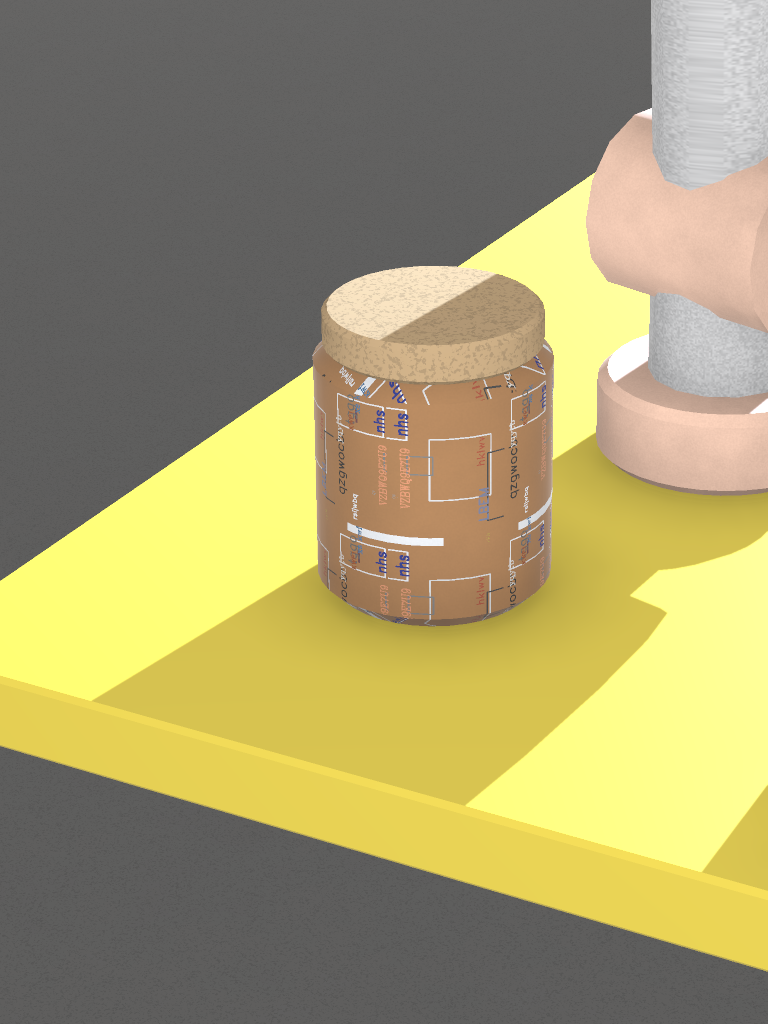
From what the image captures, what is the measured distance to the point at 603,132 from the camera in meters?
3.962

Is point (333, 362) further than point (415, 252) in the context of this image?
No

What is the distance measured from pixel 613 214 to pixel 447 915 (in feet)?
3.951

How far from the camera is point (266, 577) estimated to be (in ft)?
3.567

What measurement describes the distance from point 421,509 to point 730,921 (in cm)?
20.0

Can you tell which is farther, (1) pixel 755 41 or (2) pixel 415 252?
(2) pixel 415 252

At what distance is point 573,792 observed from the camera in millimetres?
947

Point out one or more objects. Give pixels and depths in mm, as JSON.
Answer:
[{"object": "jar", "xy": [433, 444], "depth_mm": 1013}]

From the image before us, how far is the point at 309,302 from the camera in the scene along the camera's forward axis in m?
3.415

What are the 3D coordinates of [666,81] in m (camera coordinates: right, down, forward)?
(0.107, -0.163, 1.100)

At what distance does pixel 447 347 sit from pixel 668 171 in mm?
162

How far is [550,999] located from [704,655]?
3.842ft

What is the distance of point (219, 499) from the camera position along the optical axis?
1.148 metres

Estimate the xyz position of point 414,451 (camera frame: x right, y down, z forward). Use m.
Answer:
(0.011, -0.021, 1.014)

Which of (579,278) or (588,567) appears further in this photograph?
(579,278)

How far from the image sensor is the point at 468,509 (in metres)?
1.025

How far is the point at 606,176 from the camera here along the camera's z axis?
1137mm

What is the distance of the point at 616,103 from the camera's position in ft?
13.370
